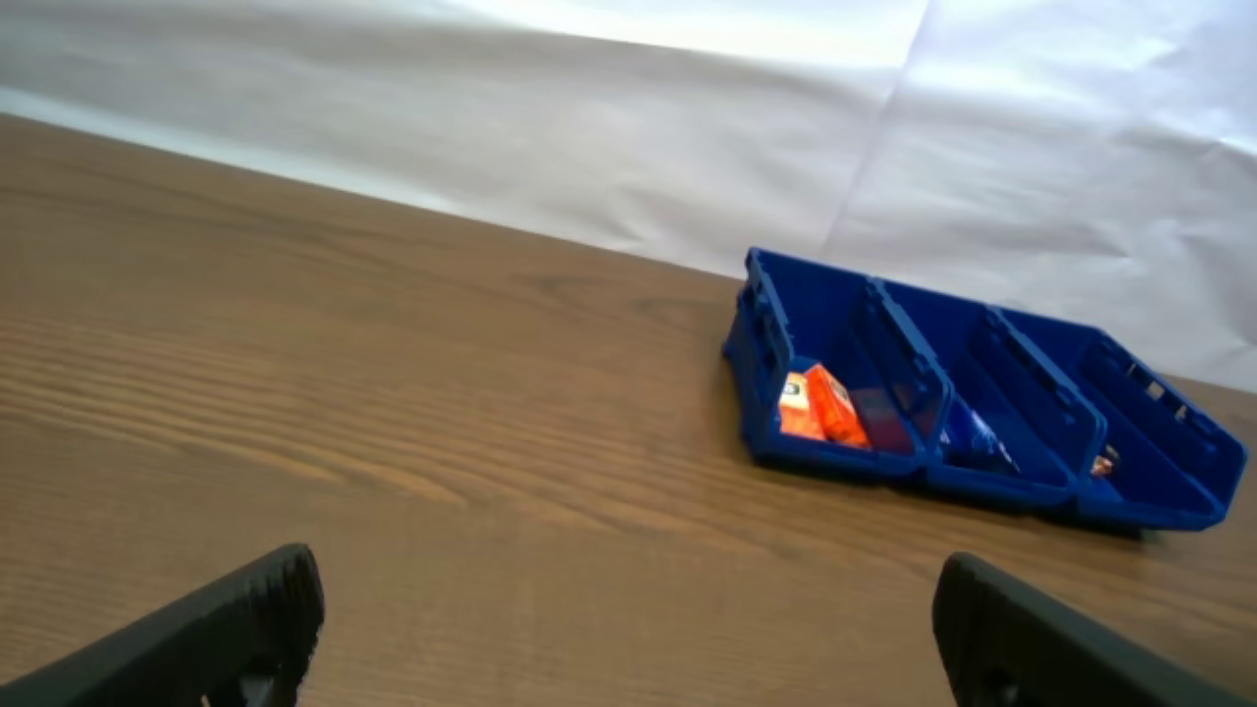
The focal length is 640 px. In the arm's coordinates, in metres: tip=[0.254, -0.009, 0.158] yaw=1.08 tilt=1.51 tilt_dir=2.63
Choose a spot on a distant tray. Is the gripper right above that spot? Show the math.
Distant tray: at (757, 374)
Where the gripper would land: below the image
Offset right in the image ~ 0.103 m
Offset up in the image ~ 0.284 m
Image right, in the arm's axes = (cos(yaw), sin(yaw)) = (cos(1.08), sin(1.08)) = (0.471, 0.882)
Image up, in the arm's axes = (-sin(yaw), cos(yaw)) = (-0.882, 0.471)
Move = offset right * image right + offset up * image up = 0.103 * (0.471, 0.882) + 0.284 * (-0.882, 0.471) = (-0.202, 0.225) m
New position = tip + move = (0.254, -0.009) + (-0.202, 0.225) = (0.052, 0.216) m
Distance to move = sqrt((-0.202)**2 + 0.225**2) = 0.302 m
Lined up (within 0.02 m)? 0.302 >= 0.02, so no
